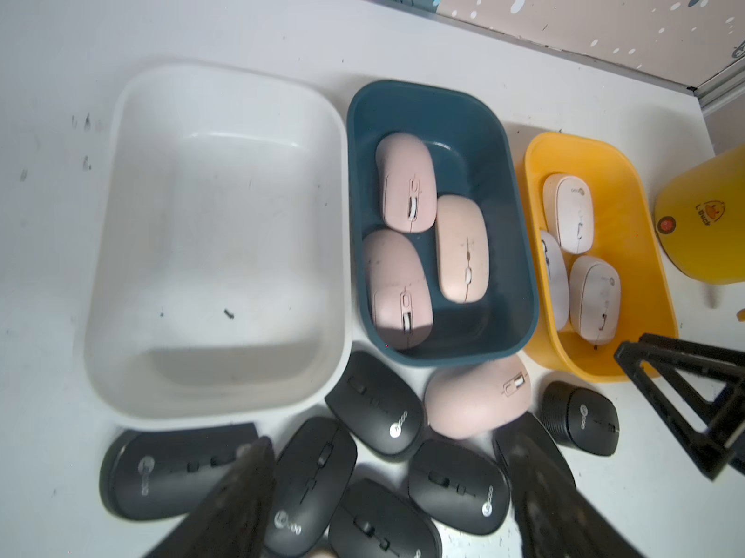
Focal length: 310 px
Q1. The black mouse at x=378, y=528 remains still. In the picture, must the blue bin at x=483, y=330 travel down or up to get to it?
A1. down

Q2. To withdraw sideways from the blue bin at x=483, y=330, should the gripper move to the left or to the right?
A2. left

